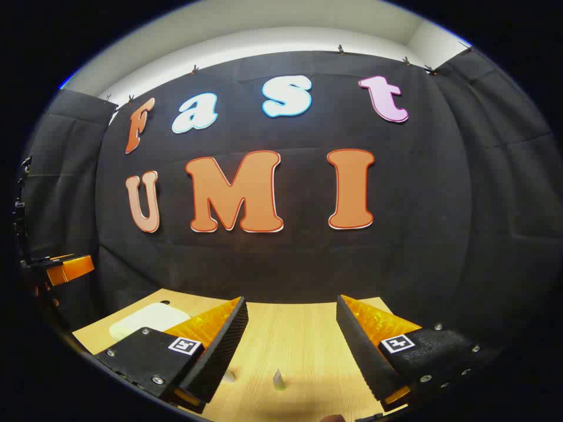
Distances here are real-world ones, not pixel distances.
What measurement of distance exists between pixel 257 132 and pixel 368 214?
0.481 metres

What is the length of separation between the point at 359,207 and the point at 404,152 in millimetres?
287

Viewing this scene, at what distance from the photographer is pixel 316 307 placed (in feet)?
2.061

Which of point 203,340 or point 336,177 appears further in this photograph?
point 336,177

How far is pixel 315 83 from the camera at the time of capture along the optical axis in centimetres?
52.5

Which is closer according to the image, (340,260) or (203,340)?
(203,340)

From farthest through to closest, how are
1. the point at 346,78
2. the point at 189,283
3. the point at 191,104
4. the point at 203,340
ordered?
the point at 189,283
the point at 191,104
the point at 346,78
the point at 203,340

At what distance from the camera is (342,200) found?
587 mm

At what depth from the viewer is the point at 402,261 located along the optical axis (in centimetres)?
59.8

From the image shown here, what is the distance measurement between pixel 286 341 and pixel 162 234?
66.8 centimetres

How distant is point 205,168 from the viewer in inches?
23.69

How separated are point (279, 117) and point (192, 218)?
0.508 m

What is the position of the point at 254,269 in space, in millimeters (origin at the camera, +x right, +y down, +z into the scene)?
(-103, 248, 669)

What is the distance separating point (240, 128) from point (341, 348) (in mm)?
835

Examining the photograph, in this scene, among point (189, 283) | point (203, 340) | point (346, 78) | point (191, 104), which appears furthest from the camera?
point (189, 283)

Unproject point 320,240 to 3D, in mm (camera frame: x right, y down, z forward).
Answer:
(131, 112, 619)

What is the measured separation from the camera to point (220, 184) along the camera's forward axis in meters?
0.608

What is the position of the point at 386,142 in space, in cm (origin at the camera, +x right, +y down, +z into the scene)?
(35.3, -26.7, 53.5)

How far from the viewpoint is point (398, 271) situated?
0.608 meters

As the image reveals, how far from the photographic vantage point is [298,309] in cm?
62.7

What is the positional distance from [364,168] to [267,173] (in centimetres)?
31.6

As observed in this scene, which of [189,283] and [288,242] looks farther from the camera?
[189,283]

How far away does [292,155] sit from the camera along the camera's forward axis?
0.576 metres
